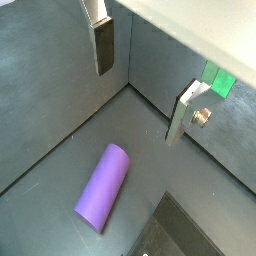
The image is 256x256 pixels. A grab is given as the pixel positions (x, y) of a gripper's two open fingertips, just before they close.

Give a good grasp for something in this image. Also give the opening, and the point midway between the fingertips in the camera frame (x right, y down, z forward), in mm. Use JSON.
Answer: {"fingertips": [[88, 176], [122, 200]], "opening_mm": 70, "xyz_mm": [-35, 76, 270]}

